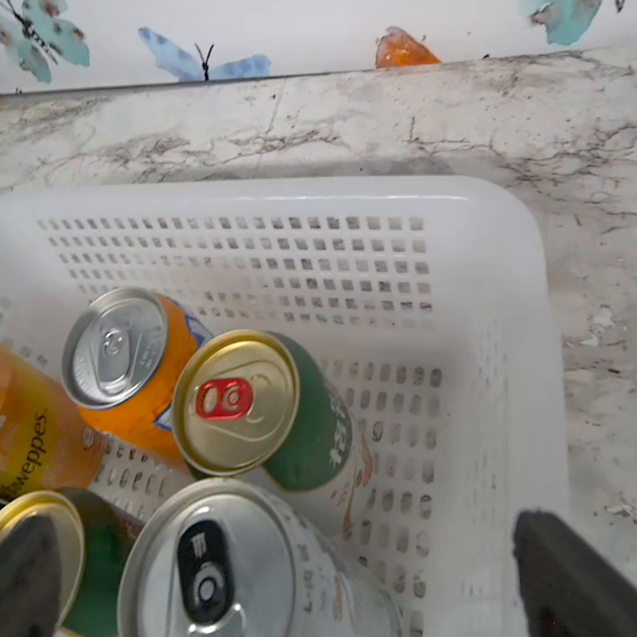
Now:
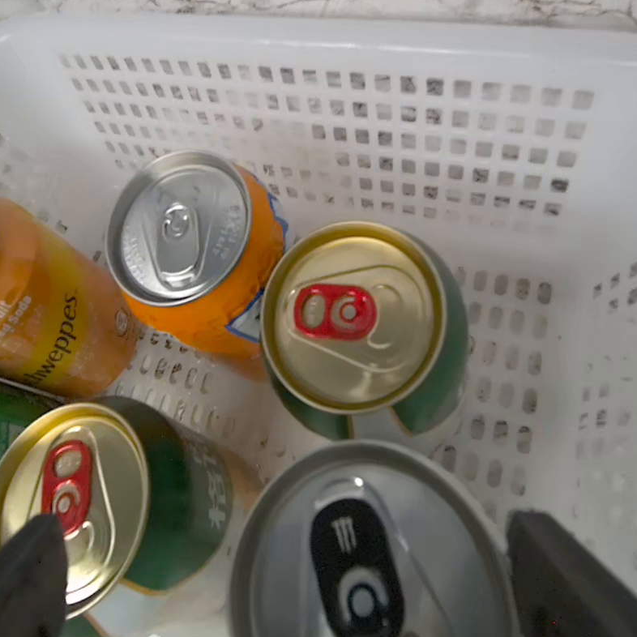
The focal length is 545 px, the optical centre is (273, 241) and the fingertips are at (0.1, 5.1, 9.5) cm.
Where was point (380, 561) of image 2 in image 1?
[220, 558]
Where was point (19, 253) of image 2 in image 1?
out of view
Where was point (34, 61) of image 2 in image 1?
[17, 228]
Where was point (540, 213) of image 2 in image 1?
[418, 312]
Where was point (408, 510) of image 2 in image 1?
[241, 523]
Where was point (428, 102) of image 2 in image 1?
[313, 234]
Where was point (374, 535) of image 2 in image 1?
[217, 541]
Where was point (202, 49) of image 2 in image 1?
[145, 208]
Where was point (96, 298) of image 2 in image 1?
[64, 417]
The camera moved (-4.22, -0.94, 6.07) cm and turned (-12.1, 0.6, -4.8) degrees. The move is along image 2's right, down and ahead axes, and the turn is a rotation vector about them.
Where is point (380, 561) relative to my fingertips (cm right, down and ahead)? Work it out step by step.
In image 1: (220, 558)
Lens distortion: small
With the camera's turn undone = (220, 558) rotated by (12.1, -0.6, 4.8) degrees = (200, 414)
Disparity in x = 200 - 380 = -180 px
Pixels from centre = 200 - 273 = -73 px
Depth = (focal length * move right - pixels from centre * move ahead) / disparity = (545 * (-4.22) - (-73) * 6.07) / (-180) = (-2299.9 - (-443.11)) / (-180) = -1856.79 / (-180) = 10.3 cm
Right of the camera: about 2.0 cm
Down from the camera: about 5.7 cm
From the fingertips = (right, down, depth) - fingertips = (2.0, 5.7, 10.3) - (0.1, 5.1, 9.5) = (1.9, 0.6, 0.8) cm
Would the fingertips close on that exact spot? yes
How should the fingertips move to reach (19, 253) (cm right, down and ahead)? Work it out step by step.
In image 1: out of view, so can't triangulate
Estimated depth: about 21.1 cm
Right of the camera = (x - centre x) * depth / focal length = (19 - 273) * 21.1 / 545 = -9.8 cm
Down from the camera = (y - centre y) * depth / focal length = (253 - 241) * 21.1 / 545 = 0.5 cm
From the fingertips = (right, down, depth) - fingertips = (-9.8, 0.5, 21.1) - (0.1, 5.1, 9.5) = (-9.9, -4.6, 11.6) cm
Would the fingertips close on that exact spot? no
